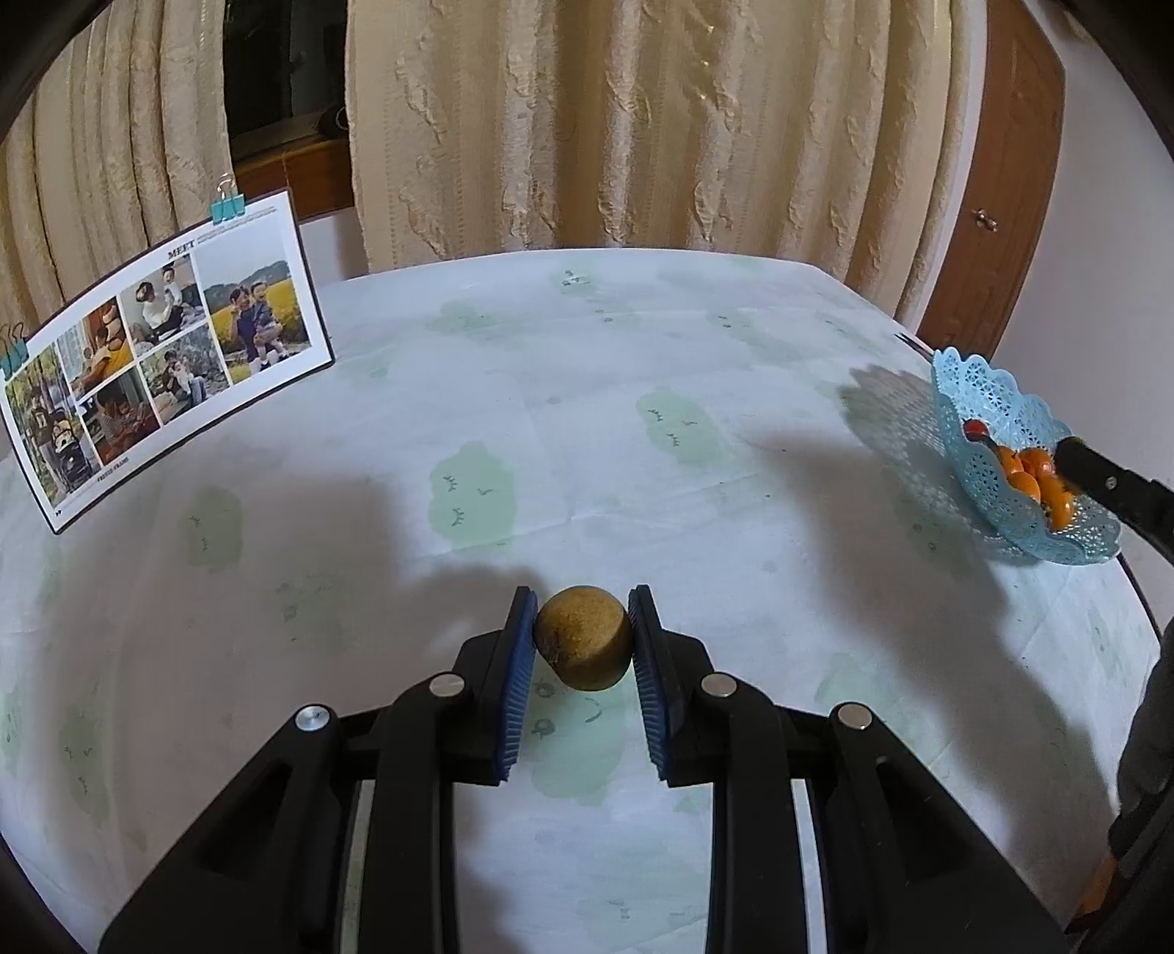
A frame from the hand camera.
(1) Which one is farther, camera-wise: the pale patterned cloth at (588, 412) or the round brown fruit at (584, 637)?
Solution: The pale patterned cloth
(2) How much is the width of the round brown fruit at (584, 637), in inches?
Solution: 0.9 inches
